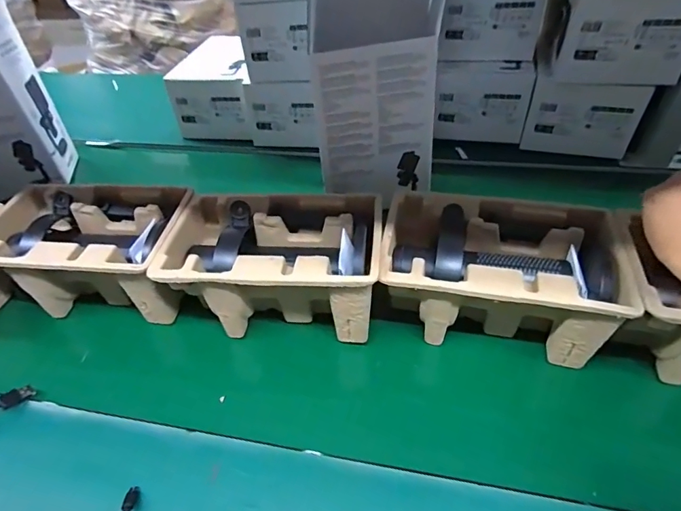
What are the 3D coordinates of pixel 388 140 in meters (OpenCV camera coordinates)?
(0.062, -0.148, 0.554)

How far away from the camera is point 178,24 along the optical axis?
4.607 feet

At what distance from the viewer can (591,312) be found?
36.4 cm

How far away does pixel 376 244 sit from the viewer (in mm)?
423

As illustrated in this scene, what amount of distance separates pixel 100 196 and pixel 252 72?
0.317 metres

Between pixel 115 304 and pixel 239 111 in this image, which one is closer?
pixel 115 304

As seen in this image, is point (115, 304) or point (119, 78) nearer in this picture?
point (115, 304)

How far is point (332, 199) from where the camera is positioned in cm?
49.0

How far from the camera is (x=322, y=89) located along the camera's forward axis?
50.1cm

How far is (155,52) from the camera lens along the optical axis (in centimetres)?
140.8

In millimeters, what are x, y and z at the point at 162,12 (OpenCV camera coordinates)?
(-577, -785, 1367)

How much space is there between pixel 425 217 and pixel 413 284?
0.118m

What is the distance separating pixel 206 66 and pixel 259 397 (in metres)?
0.592

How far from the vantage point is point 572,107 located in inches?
25.58

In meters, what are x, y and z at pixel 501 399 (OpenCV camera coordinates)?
(0.173, 0.155, 0.465)

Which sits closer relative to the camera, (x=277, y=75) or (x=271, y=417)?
(x=271, y=417)

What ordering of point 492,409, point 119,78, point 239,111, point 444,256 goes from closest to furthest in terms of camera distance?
point 444,256
point 492,409
point 239,111
point 119,78

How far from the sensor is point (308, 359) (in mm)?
517

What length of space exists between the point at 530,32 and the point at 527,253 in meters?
0.396

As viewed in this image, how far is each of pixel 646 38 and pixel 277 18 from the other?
0.498 metres

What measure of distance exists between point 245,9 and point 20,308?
50.6 cm

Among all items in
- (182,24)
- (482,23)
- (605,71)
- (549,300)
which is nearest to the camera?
(549,300)

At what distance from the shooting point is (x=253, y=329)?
1.712ft
